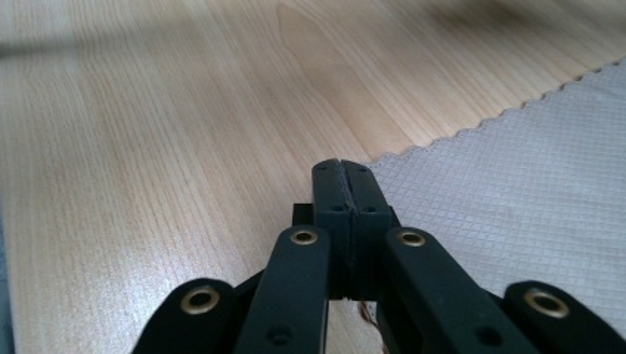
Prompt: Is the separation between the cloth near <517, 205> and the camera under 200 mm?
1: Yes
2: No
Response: 1

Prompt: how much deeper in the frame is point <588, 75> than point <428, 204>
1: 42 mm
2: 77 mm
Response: 1

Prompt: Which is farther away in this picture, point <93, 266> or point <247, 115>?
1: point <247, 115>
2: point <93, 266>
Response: 1

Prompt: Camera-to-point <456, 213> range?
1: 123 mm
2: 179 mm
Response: 1

